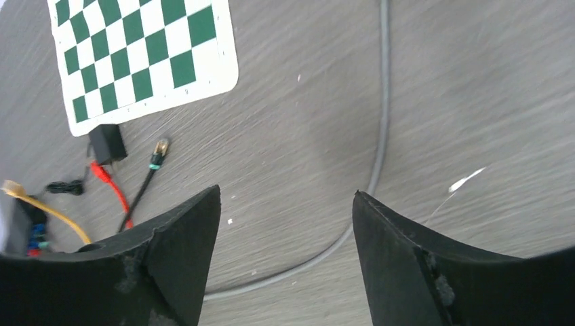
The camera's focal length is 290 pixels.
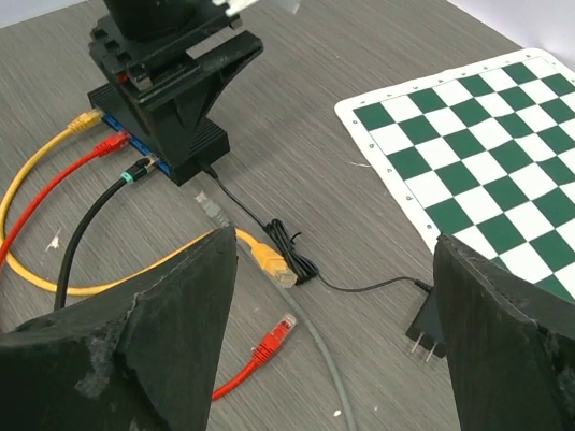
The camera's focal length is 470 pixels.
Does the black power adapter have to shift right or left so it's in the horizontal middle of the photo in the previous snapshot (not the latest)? right
